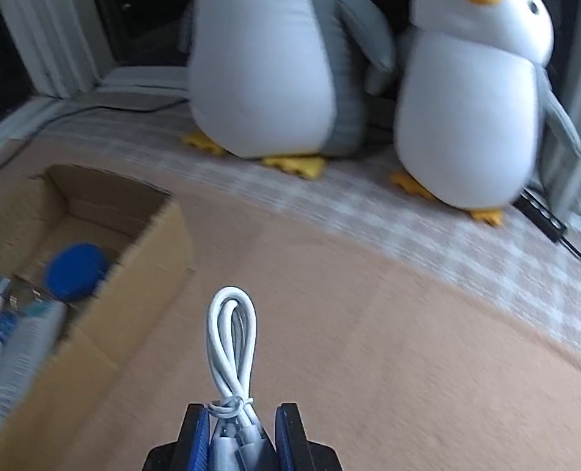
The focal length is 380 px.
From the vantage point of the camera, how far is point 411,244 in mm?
279

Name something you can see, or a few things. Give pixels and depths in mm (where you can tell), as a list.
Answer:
- cardboard box (93, 357): 180 mm
- coiled white USB cable (232, 345)

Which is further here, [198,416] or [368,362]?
[368,362]

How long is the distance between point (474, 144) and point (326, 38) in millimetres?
135

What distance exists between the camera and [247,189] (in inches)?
12.91

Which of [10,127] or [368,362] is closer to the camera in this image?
[368,362]

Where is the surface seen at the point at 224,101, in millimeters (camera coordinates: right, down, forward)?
(-54, -119, 313)

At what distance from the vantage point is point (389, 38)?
263 millimetres

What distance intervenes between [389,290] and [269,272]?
3.31 inches

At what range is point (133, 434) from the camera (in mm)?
182

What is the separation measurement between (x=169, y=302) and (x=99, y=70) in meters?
0.508

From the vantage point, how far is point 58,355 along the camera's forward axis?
153 millimetres

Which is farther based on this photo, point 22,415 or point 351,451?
point 351,451

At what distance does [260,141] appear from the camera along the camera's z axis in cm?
32.7

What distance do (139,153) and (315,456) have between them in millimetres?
382

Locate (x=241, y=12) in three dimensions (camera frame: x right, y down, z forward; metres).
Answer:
(-0.031, -0.180, 0.261)

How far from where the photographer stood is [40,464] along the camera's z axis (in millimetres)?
149

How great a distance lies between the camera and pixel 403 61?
10.52 inches
